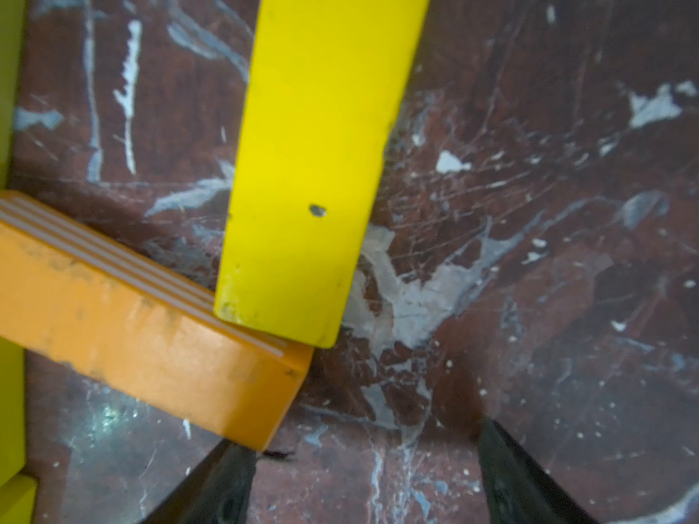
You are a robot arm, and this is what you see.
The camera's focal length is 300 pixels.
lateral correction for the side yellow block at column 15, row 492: left by 4.6 inches
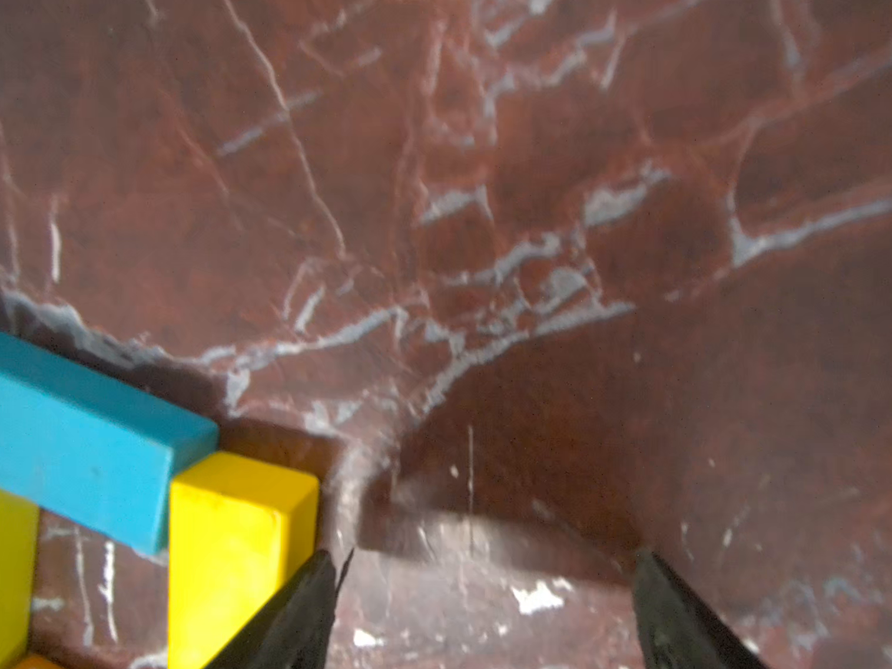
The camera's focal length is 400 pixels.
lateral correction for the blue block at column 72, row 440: left by 3.8 inches
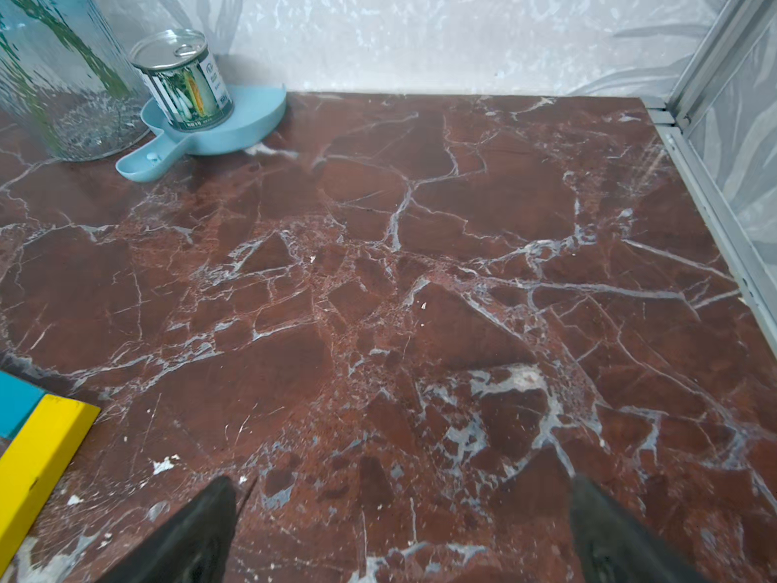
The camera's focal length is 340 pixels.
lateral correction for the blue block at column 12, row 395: left by 9.9 inches
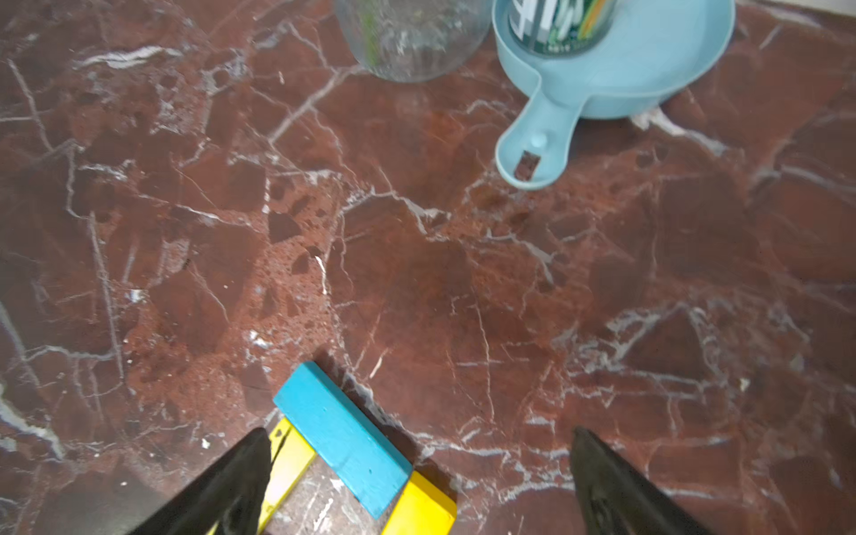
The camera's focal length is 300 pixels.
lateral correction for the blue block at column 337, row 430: left by 1.9 inches
